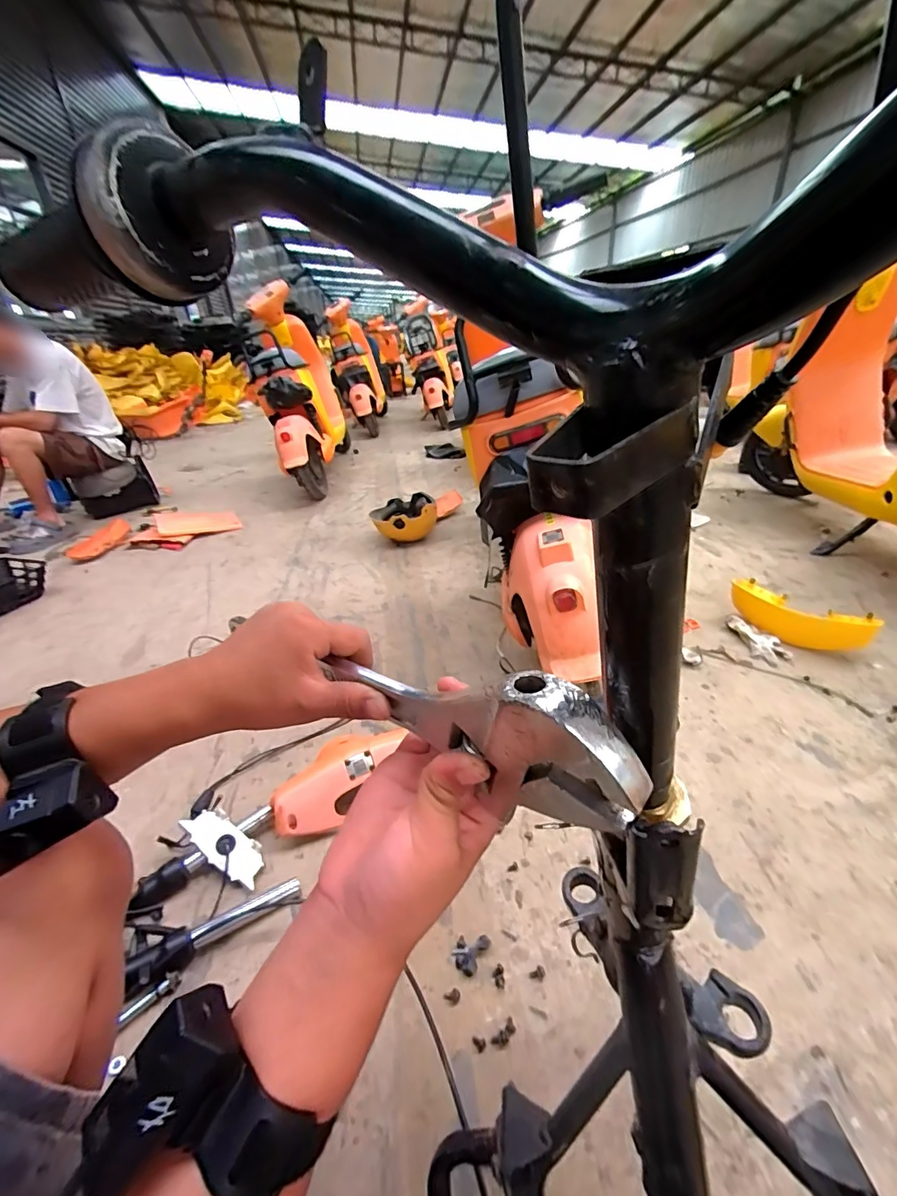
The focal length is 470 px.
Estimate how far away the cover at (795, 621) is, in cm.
123.9
